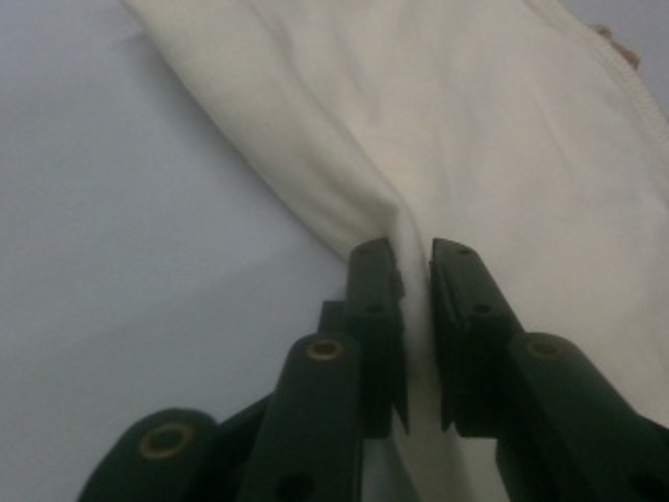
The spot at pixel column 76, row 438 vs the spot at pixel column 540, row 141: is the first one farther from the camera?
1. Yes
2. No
2. No
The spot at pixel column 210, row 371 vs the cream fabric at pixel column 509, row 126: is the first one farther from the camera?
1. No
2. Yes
1. No
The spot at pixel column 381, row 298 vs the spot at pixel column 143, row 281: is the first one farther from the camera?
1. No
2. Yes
1. No
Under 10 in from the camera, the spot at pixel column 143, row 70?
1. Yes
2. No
1. Yes
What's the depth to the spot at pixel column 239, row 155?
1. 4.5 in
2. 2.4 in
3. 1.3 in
1. 4.5 in
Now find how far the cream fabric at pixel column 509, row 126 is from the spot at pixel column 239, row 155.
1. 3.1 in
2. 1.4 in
1. 3.1 in
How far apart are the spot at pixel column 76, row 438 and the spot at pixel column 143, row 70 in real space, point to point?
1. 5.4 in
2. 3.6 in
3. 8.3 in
2. 3.6 in
